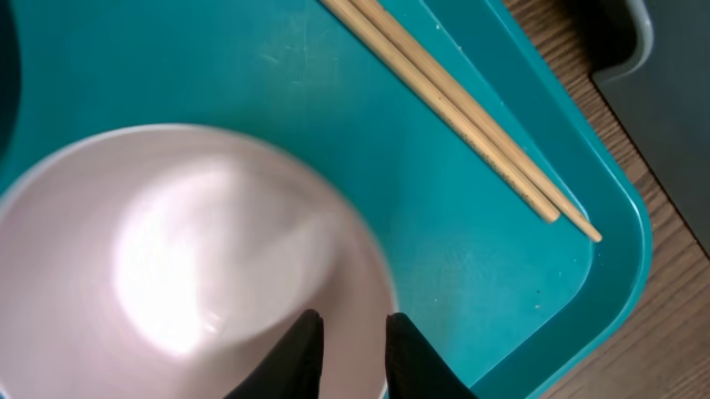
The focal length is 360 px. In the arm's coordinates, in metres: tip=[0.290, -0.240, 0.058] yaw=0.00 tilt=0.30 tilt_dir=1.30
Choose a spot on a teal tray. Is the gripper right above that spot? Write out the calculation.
Teal tray: at (487, 276)
Spot straight below the gripper: (343, 261)
Error right in the picture ~ 0.067 m
Error up in the picture ~ -0.012 m
Picture right, in the arm's axes = (cos(yaw), sin(yaw)) = (cos(0.00), sin(0.00)) = (1.000, 0.000)
Picture up, in the arm's axes = (-sin(yaw), cos(yaw)) = (0.000, 1.000)
Move = error right * picture right + error up * picture up = 0.067 * (1.000, 0.000) + (-0.012) * (0.000, 1.000) = (0.067, -0.012) m
New position = tip + move = (0.290, -0.240) + (0.067, -0.012) = (0.357, -0.252) m
Length of the move = sqrt(0.067**2 + (-0.012)**2) = 0.068 m
Lined up (within 0.02 m)? 0.068 >= 0.02, so no
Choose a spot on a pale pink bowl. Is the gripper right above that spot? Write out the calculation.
Pale pink bowl: at (190, 255)
Spot straight below the gripper: (343, 261)
Error right in the picture ~ -0.059 m
Error up in the picture ~ 0.004 m
Picture right, in the arm's axes = (cos(yaw), sin(yaw)) = (cos(0.00), sin(0.00)) = (1.000, 0.000)
Picture up, in the arm's axes = (-sin(yaw), cos(yaw)) = (0.000, 1.000)
Move = error right * picture right + error up * picture up = -0.059 * (1.000, 0.000) + 0.004 * (0.000, 1.000) = (-0.059, 0.004) m
New position = tip + move = (0.290, -0.240) + (-0.059, 0.004) = (0.231, -0.236) m
Length of the move = sqrt((-0.059)**2 + 0.004**2) = 0.059 m
Lined up (within 0.02 m)? 0.059 >= 0.02, so no
